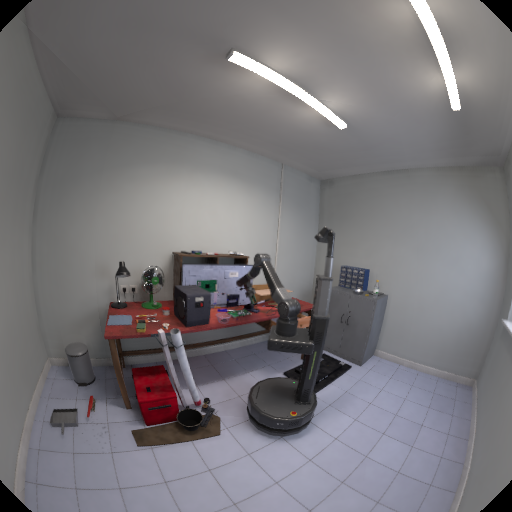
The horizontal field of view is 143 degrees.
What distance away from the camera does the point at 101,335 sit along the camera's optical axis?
5.189 feet

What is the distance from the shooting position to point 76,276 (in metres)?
1.420

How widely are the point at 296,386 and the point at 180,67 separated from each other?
2.606m

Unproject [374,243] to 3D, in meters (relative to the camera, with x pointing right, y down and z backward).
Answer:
(1.631, -0.172, -2.497)

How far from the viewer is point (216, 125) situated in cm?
177.3

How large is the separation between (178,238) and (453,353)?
11.459 feet

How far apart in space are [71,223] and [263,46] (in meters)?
2.082

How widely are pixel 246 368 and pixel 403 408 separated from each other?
1775 mm

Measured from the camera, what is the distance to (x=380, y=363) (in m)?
2.109

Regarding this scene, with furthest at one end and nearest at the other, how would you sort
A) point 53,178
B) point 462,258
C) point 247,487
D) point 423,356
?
point 423,356 → point 462,258 → point 53,178 → point 247,487

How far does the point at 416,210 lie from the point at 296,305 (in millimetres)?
2088

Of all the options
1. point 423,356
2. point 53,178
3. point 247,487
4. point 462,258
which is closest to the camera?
point 247,487

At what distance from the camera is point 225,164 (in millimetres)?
2235

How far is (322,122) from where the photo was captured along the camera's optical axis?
1.550 m

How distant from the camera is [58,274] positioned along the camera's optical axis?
4.261 feet

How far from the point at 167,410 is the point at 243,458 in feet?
2.141

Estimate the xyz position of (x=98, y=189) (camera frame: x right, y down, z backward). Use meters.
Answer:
(-1.495, -0.631, -1.473)

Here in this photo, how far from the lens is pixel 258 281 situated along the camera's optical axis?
2.691 m

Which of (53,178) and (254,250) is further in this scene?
(254,250)

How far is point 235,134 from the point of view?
1966 millimetres

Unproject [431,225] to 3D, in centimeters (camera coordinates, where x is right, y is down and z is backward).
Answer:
(212.4, -36.9, -182.4)

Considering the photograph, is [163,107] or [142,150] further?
[142,150]

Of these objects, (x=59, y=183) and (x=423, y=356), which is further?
(x=423, y=356)
